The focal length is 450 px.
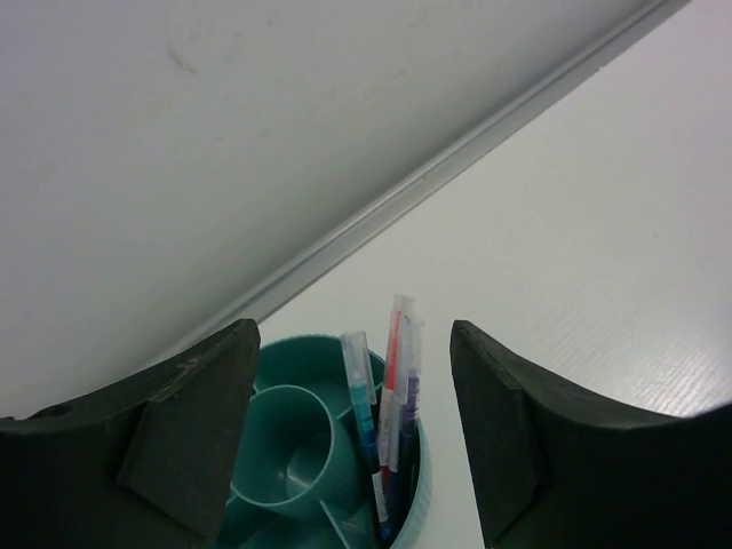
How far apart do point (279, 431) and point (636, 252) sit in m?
0.32

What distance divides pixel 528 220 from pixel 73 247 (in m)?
0.39

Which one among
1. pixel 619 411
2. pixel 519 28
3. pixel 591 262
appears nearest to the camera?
pixel 619 411

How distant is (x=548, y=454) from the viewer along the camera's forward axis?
69 mm

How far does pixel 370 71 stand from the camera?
0.43 m

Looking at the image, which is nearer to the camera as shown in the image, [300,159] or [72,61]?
[72,61]

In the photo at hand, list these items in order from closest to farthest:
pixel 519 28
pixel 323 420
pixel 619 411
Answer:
pixel 619 411 < pixel 323 420 < pixel 519 28

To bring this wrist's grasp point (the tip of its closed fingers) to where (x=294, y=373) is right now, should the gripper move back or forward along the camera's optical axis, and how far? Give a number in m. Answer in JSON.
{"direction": "forward", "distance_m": 0.170}

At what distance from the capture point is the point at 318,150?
0.45 m

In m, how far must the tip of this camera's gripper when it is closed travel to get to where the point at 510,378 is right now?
0.07

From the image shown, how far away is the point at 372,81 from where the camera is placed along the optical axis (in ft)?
1.44

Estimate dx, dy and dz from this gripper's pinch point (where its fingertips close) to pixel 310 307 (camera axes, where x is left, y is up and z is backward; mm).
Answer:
(48, -8, -265)

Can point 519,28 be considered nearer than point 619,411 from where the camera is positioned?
No

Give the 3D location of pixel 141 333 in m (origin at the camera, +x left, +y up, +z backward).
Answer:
(0.228, -0.053, -0.443)

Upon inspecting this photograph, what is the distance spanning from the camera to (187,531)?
9.4 centimetres

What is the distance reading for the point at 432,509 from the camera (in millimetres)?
302

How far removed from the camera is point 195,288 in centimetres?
45.3

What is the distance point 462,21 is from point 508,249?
25.0 cm

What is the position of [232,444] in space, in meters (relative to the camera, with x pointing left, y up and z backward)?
(0.038, -0.046, -0.125)

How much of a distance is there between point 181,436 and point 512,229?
375mm

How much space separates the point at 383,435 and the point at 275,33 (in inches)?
12.38

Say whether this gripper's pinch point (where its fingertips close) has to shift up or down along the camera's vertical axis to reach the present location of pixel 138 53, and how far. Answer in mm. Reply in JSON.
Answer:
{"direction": "up", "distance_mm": 175}

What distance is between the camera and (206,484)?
10.5 centimetres

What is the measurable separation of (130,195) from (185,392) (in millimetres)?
323

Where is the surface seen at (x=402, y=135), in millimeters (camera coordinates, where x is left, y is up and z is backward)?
(-37, 163, -503)

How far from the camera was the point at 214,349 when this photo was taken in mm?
114

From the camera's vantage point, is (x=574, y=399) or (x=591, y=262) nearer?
(x=574, y=399)
